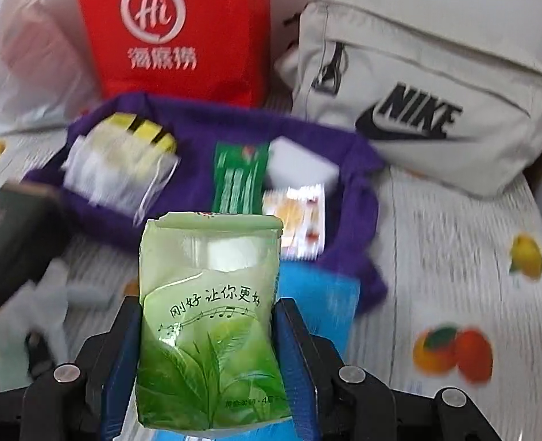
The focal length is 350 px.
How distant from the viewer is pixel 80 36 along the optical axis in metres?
0.46

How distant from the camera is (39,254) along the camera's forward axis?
261mm

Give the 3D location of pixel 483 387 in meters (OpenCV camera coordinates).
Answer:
(0.184, 0.135, 0.233)

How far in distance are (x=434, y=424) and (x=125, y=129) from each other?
41.1 cm

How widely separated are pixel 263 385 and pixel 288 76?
399 mm

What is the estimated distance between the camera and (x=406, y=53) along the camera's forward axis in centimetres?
33.7

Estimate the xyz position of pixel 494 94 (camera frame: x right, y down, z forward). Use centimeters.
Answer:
(25.8, -13.6, 32.3)

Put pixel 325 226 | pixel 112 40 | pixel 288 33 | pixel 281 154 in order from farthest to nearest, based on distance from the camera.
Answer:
pixel 288 33, pixel 112 40, pixel 281 154, pixel 325 226

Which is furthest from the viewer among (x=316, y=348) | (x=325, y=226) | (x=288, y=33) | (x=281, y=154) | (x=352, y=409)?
(x=288, y=33)

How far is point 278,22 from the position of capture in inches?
17.96

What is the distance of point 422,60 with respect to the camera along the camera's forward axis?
33.4cm

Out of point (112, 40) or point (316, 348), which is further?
point (112, 40)

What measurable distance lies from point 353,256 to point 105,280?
0.21 meters

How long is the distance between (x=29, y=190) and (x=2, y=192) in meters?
0.04

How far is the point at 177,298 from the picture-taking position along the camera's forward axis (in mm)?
105

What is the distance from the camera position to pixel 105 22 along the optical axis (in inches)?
14.31

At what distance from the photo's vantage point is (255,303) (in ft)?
0.36

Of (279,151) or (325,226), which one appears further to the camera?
(279,151)

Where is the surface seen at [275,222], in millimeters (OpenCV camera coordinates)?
(2, 1, 127)

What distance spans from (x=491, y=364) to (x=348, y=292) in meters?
0.16

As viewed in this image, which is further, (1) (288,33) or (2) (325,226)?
(1) (288,33)

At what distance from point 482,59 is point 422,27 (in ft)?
0.26

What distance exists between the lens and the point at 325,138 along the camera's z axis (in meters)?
0.39
